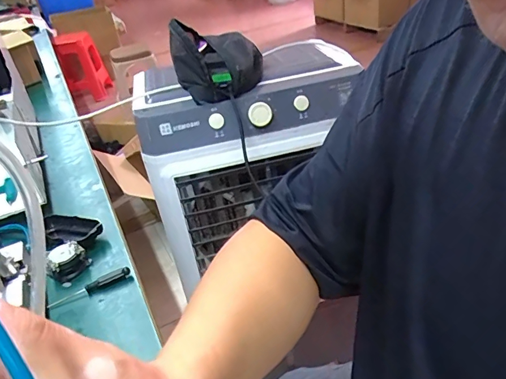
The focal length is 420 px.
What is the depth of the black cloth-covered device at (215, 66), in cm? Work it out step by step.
Endpoints: (171, 58), (262, 58)
Actual size ≈ 16.7 cm
Size in pixels = 262 − 171 = 91 px
Distance from the camera = focal length × actual size ÷ size in pixels = 420 × 16.7 ÷ 91 = 77.1 cm
